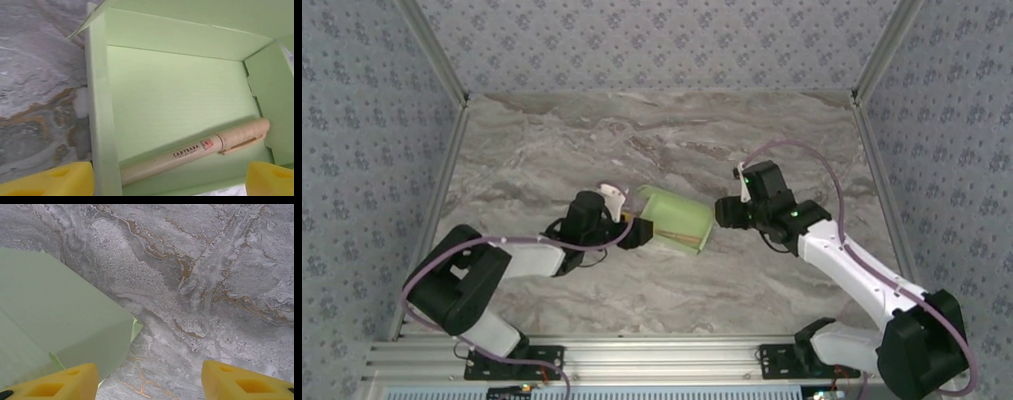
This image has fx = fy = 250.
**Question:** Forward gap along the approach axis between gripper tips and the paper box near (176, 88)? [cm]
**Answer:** 9.5

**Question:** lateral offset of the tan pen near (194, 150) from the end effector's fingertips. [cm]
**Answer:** right by 1.7

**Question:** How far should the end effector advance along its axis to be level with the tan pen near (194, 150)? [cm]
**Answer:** 5.7

